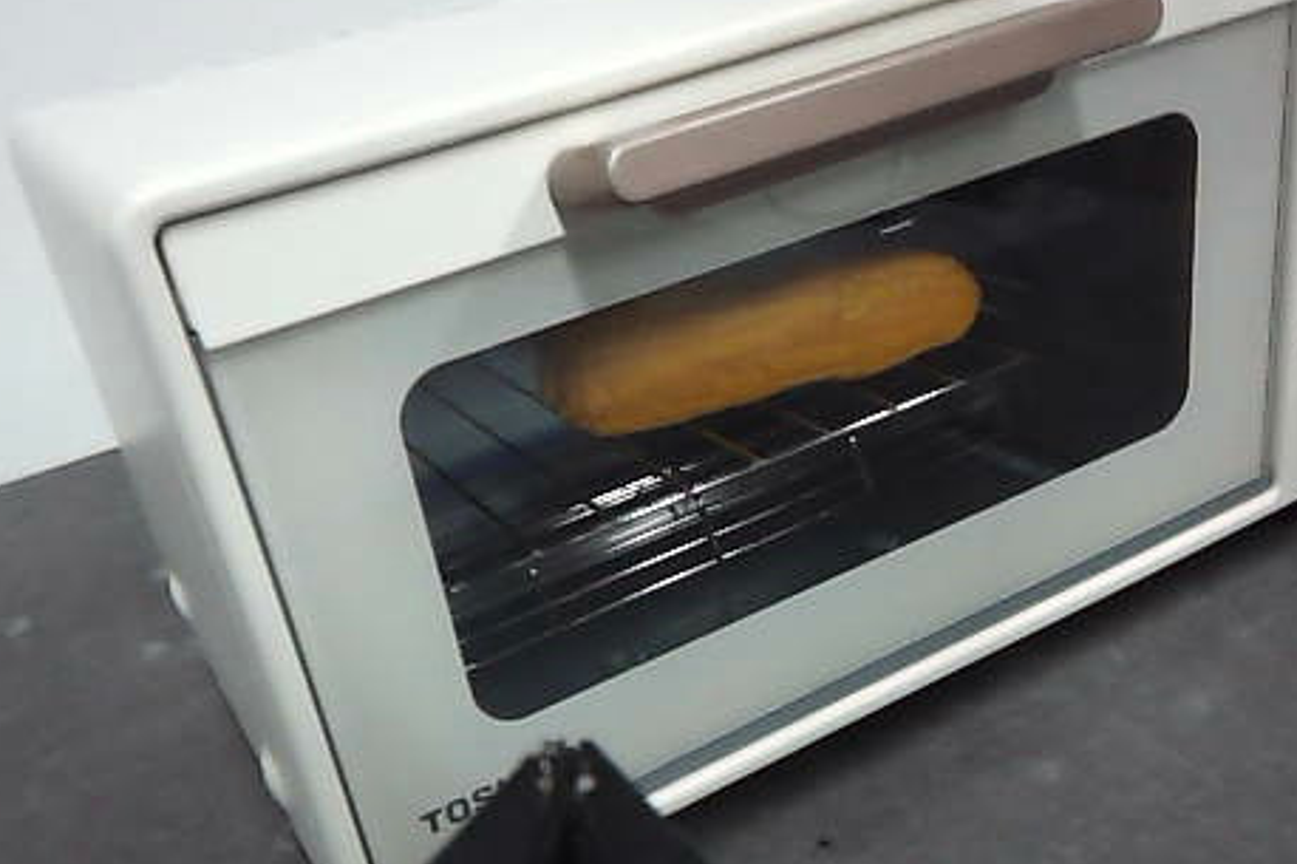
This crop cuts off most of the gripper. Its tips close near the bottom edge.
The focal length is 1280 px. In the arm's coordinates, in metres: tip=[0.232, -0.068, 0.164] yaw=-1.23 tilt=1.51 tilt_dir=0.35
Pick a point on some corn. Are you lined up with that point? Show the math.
Corn: pixel (766, 341)
Spot straight below the gripper: below the picture
Error right in the picture ≈ 0.050 m
Error up in the picture ≈ 0.255 m
Picture right, in the arm's axes = (cos(yaw), sin(yaw)) = (cos(-1.23), sin(-1.23)) = (0.334, -0.942)
Picture up, in the arm's axes = (-sin(yaw), cos(yaw)) = (0.942, 0.334)
Move = error right × picture right + error up × picture up = 0.050 × (0.334, -0.942) + 0.255 × (0.942, 0.334) = (0.257, 0.038) m
Target = tip + move = (0.232, -0.068) + (0.257, 0.038) = (0.489, -0.030) m
Distance to move = √(0.257² + 0.038²) = 0.260 m
Lined up (within 0.02 m)? 0.260 ≥ 0.02, so no
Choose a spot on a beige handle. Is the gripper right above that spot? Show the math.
Beige handle: pixel (853, 97)
Spot straight below the gripper: below the picture
Error right in the picture ≈ 0.062 m
Error up in the picture ≈ 0.152 m
Picture right, in the arm's axes = (cos(yaw), sin(yaw)) = (cos(-1.23), sin(-1.23)) = (0.334, -0.942)
Picture up, in the arm's axes = (-sin(yaw), cos(yaw)) = (0.942, 0.334)
Move = error right × picture right + error up × picture up = 0.062 × (0.334, -0.942) + 0.152 × (0.942, 0.334) = (0.164, -0.008) m
Target = tip + move = (0.232, -0.068) + (0.164, -0.008) = (0.396, -0.076) m
Distance to move = √(0.164² + (-0.008)²) = 0.164 m
Lined up (within 0.02 m)? 0.164 ≥ 0.02, so no
